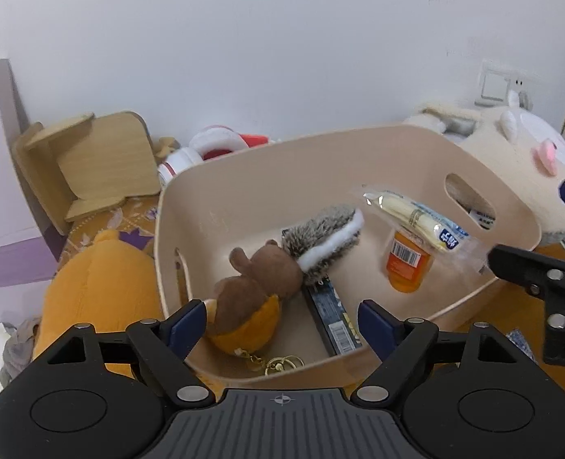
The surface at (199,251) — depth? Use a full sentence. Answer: Relative to the camera, the surface at (199,251) sits at a depth of 12 inches.
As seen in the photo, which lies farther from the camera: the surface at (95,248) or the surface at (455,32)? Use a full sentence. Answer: Between the surface at (95,248) and the surface at (455,32), the greater distance from the camera belongs to the surface at (455,32).
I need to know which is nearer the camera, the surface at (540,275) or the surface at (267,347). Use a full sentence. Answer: In this photo, of the surface at (540,275) and the surface at (267,347), the one closer to the camera is the surface at (540,275).
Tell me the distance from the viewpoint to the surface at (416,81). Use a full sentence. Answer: Relative to the camera, the surface at (416,81) sits at a depth of 17 inches.
